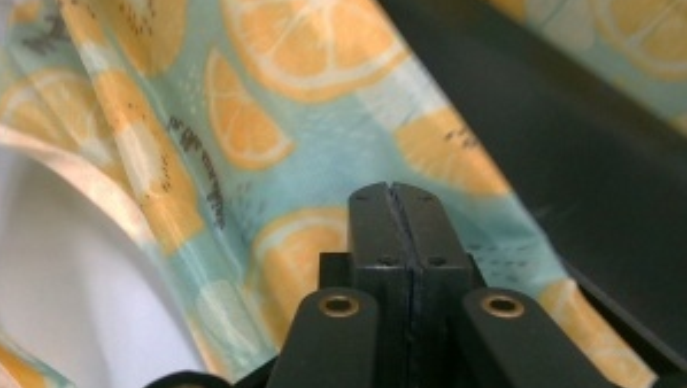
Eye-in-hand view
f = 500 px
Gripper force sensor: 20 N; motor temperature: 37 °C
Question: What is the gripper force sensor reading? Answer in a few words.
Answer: 20 N

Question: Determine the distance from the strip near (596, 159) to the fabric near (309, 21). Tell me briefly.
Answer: ~0.068m

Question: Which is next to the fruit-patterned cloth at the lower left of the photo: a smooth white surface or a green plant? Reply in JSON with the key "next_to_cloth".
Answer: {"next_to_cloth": "smooth white surface"}

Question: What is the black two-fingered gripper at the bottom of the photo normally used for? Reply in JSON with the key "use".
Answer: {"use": "grasping and holding objects"}

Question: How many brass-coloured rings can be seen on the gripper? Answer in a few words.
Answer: Two rings

